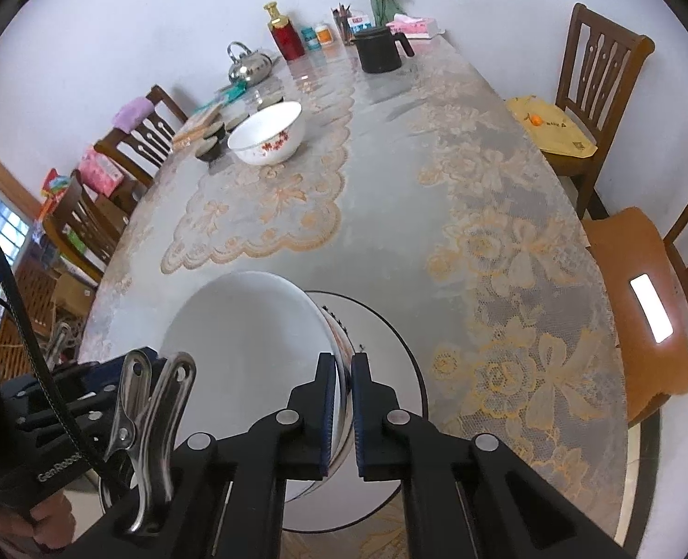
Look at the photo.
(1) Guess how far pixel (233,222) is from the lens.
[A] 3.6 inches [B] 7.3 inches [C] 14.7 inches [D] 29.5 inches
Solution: [C] 14.7 inches
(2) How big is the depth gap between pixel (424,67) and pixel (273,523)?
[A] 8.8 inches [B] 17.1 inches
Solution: [B] 17.1 inches
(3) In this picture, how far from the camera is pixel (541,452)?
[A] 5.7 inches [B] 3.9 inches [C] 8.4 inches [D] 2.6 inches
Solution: [A] 5.7 inches
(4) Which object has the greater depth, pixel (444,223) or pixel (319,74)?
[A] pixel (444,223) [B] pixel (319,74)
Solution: [B] pixel (319,74)
